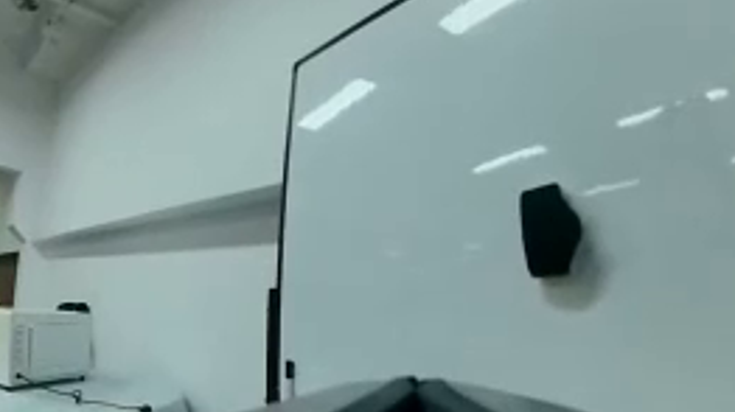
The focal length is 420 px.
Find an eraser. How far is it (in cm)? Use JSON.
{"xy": [548, 234], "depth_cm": 48.8}
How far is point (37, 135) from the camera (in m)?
3.288
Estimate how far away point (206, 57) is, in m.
1.783
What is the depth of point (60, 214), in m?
2.561
